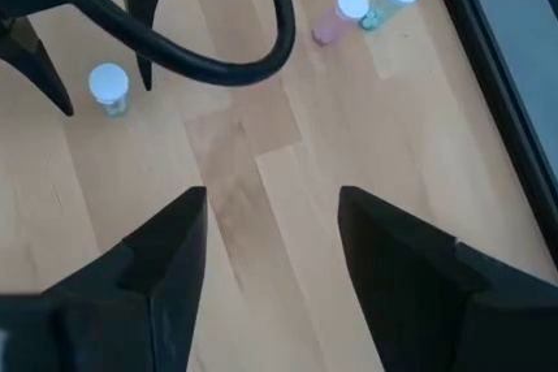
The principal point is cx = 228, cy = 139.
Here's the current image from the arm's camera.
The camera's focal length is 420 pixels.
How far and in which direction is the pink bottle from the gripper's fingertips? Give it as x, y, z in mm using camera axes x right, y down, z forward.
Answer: [82, -117, 220]
